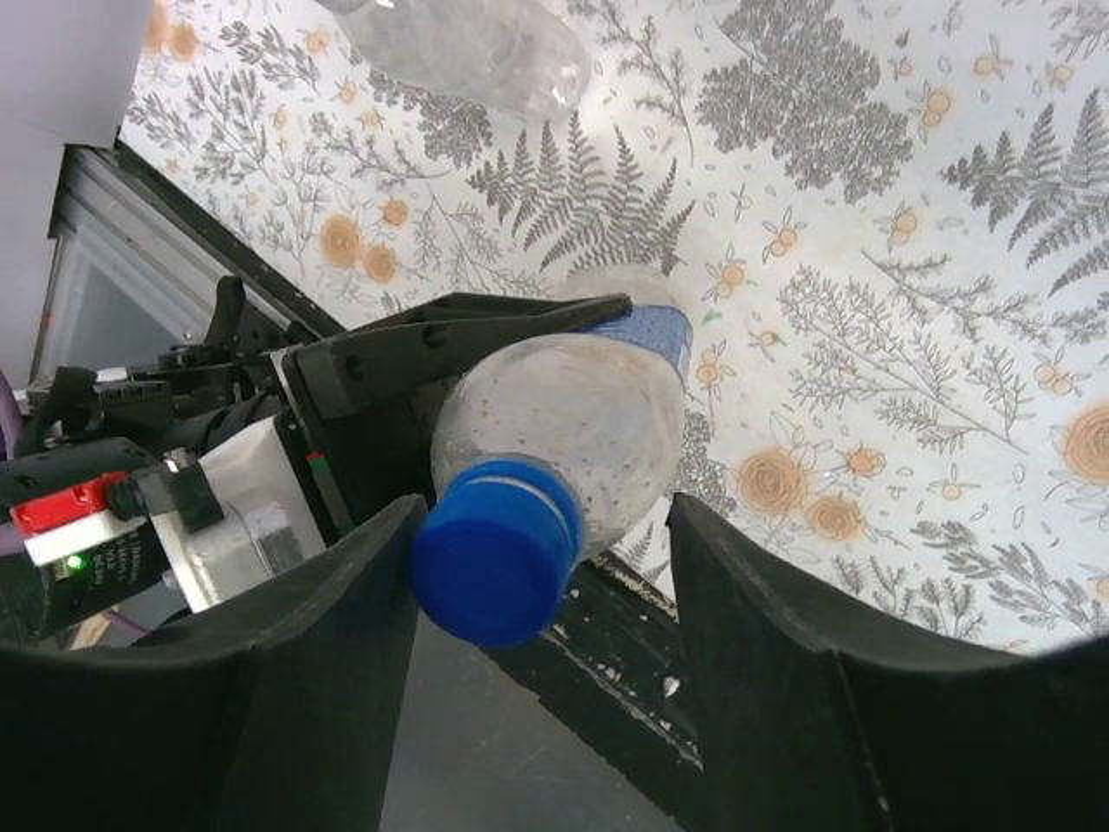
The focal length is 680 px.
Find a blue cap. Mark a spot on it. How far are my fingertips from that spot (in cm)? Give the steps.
Where the fingertips would meet: at (548, 511), depth ≈ 14.9 cm
Blue cap: at (498, 541), depth ≈ 12.1 cm
Forward = object depth - fingertip depth = 12.1 - 14.9 = -2.8 cm
Right of the fingertips ≈ -0.9 cm
Down from the fingertips ≈ 0.2 cm
Total distance = √(forward² + right² + down²) = √((-2.8)² + (-0.9)² + 0.2²) = 2.9 cm
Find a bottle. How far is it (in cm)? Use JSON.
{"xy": [557, 442], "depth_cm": 15.7}
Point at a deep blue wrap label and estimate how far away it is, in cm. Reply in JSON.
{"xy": [652, 321], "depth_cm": 25.3}
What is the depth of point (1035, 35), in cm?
32.5
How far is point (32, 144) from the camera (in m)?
0.589
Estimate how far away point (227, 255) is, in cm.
57.3
